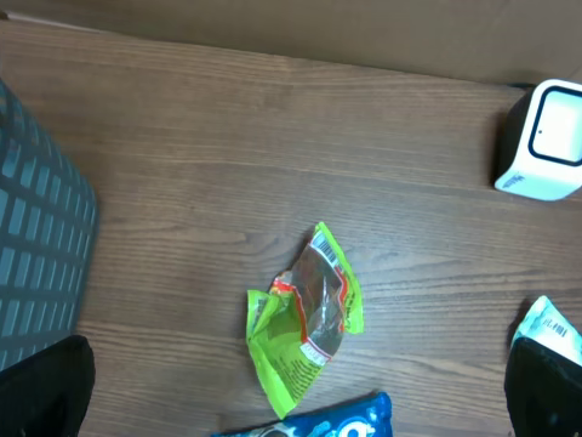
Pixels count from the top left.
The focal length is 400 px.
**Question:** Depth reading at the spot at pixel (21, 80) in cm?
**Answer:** The camera is separated from the spot at pixel (21, 80) by 52.4 centimetres.

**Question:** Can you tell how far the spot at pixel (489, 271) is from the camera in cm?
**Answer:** Seen from the camera, the spot at pixel (489, 271) lies at a depth of 48.5 centimetres.

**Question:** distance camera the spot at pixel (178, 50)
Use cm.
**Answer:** From where the picture was taken, the spot at pixel (178, 50) is about 54.5 centimetres away.

